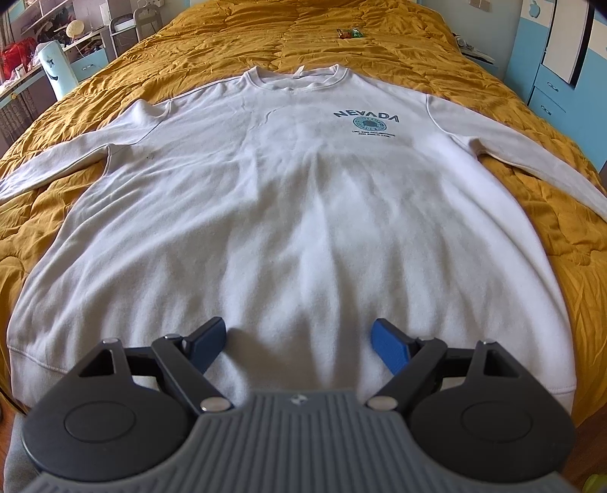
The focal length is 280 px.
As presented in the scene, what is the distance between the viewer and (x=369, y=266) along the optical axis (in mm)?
190

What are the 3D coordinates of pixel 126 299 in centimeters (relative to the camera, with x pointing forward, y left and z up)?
(17.3, 12.3, -3.1)

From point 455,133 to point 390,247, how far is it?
26.9cm

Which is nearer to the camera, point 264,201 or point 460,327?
point 460,327

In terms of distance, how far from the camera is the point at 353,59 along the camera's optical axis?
0.530 metres

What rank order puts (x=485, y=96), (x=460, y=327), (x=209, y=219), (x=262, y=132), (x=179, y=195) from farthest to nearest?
(x=485, y=96) > (x=262, y=132) > (x=179, y=195) > (x=209, y=219) > (x=460, y=327)

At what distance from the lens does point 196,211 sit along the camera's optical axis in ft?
0.772

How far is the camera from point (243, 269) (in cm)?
19.1

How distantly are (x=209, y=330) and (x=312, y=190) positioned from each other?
0.169 m

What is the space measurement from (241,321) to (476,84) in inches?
32.68

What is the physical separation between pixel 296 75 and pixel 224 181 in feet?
1.161

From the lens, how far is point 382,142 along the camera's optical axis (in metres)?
0.314

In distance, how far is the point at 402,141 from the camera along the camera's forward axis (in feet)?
1.047

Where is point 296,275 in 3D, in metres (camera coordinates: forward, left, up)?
(0.187, 0.003, -0.012)

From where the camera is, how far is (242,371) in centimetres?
14.9

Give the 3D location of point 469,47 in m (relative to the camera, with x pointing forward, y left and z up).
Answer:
(1.132, -1.015, 1.256)

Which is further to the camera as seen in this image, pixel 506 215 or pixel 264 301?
pixel 506 215

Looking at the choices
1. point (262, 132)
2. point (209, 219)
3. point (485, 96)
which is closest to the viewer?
point (209, 219)

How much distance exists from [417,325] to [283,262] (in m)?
0.098

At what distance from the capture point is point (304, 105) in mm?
389

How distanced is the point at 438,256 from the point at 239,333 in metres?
0.150

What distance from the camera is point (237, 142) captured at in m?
0.321

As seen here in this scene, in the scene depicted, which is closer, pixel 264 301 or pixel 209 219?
pixel 264 301
